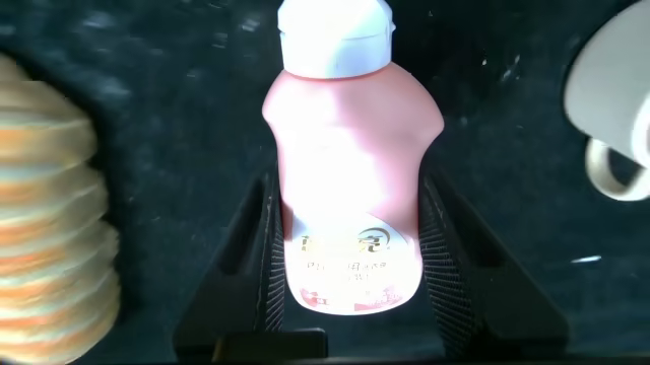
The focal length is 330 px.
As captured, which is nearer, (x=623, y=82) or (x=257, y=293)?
(x=257, y=293)

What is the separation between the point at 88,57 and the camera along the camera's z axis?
0.113 metres

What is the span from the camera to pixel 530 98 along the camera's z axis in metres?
0.138

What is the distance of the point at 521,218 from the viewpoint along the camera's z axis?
177 millimetres

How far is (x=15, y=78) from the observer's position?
0.338ft

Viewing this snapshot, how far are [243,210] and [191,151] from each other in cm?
5.7

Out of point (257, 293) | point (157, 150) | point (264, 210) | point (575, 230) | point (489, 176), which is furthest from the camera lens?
point (575, 230)

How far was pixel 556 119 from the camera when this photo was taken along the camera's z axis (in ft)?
0.476

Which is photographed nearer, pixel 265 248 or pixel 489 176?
pixel 265 248

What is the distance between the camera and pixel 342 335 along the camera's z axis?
0.217 m

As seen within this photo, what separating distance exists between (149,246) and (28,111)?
3.30 inches

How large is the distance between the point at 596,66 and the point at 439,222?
0.315ft

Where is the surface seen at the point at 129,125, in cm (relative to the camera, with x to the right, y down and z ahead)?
(-7.4, -2.2, 12.8)

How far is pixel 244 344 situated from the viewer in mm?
61

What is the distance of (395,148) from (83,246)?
0.421 ft

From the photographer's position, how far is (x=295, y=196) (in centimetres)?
9.6

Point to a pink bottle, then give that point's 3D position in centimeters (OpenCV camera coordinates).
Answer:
[350, 183], at (0.9, 0.0, 8.9)

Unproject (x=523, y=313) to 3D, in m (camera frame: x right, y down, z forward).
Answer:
(0.041, 0.026, 0.065)
